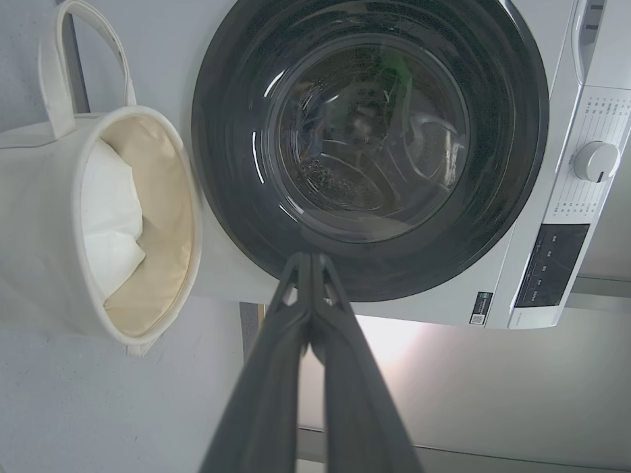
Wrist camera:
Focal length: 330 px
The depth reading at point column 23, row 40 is 45.7 centimetres.
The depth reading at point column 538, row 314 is 54.8 centimetres.
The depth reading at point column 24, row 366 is 51.6 centimetres.
